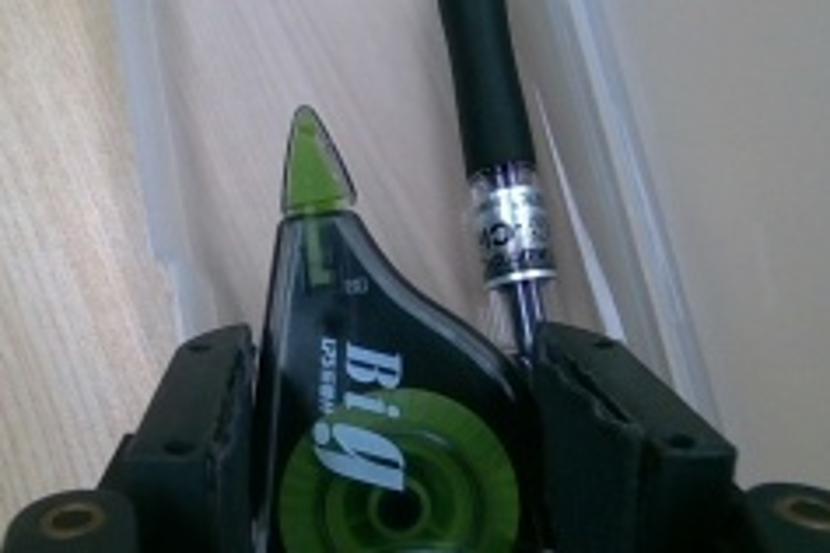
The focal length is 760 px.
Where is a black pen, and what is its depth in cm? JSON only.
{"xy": [513, 225], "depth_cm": 12.9}
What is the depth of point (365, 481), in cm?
8.9
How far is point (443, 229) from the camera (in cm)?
13.4
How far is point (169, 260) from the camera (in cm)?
13.7
